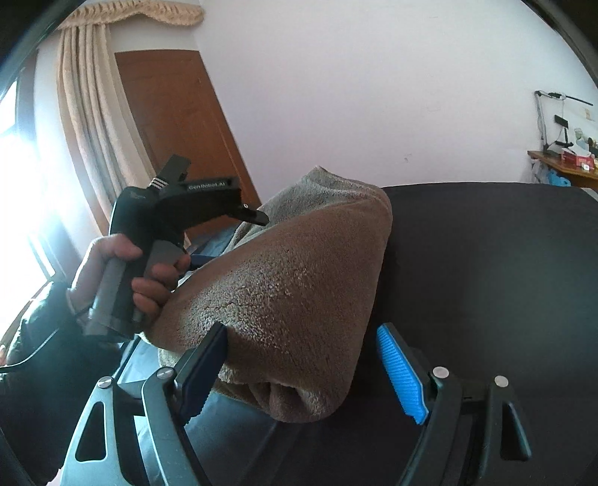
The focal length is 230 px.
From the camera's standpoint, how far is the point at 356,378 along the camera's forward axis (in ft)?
0.510

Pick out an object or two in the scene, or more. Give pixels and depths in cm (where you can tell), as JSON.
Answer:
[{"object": "wooden door", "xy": [176, 123], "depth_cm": 118.0}, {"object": "curtain", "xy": [93, 94]}, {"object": "dark cover", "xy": [486, 262], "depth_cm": 17.8}]

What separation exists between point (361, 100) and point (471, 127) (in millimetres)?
717

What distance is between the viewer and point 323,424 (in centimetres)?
13.0

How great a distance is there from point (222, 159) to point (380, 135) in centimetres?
120.1

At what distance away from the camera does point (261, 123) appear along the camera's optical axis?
4.700ft

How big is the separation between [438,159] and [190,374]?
5.071ft

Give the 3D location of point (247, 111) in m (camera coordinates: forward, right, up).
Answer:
(1.404, -0.424, 1.118)

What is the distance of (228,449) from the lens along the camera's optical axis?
0.125 m

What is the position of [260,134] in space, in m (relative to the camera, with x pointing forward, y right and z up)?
(1.489, -0.328, 0.943)

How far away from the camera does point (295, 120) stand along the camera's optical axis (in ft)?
4.426

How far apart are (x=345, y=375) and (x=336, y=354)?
0.042 feet

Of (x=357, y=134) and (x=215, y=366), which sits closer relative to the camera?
(x=215, y=366)

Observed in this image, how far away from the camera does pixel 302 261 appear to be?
129 millimetres

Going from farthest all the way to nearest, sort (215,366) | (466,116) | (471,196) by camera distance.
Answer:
(466,116) → (471,196) → (215,366)

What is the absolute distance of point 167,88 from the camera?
1043 mm

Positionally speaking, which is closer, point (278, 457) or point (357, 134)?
point (278, 457)

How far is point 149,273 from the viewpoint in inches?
6.09
